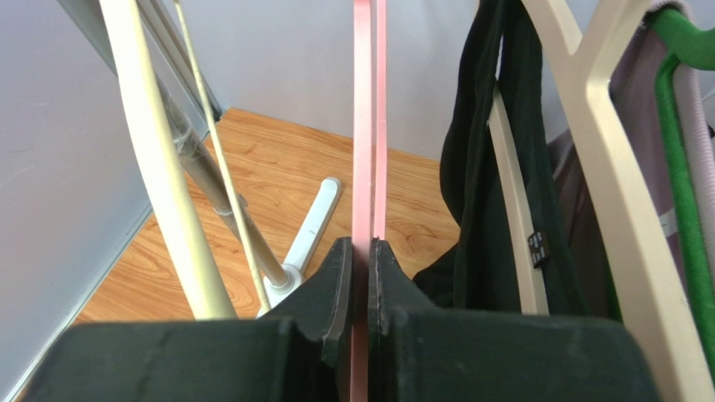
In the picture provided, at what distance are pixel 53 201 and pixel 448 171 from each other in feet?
1.82

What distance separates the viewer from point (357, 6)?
143 mm

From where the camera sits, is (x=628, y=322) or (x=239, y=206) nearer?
(x=628, y=322)

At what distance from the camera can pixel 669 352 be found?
8.5 centimetres

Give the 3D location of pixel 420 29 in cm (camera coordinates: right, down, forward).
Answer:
(7.7, -20.9, 47.5)

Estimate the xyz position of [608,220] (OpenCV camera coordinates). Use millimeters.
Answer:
(69, 5, 106)

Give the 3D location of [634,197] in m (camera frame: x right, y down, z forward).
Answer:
(0.072, -0.001, 0.101)

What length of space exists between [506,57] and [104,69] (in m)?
0.59

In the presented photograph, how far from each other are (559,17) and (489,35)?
0.11 meters

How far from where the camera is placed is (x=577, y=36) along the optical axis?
13.9 centimetres

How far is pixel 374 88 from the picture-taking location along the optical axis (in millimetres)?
155

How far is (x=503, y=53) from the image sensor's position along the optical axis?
243 mm

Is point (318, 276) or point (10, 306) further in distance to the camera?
point (10, 306)

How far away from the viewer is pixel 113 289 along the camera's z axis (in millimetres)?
599

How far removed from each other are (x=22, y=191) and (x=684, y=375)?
0.68m

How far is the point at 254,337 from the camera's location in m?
0.03

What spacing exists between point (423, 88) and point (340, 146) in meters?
0.21

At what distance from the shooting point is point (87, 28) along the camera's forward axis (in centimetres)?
18.2

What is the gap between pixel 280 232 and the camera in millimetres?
624

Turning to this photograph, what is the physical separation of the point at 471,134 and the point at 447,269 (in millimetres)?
276

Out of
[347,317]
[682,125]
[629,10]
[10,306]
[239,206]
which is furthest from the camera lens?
[10,306]

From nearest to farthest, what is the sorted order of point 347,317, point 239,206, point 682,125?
point 347,317
point 682,125
point 239,206

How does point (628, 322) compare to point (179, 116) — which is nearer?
point (628, 322)
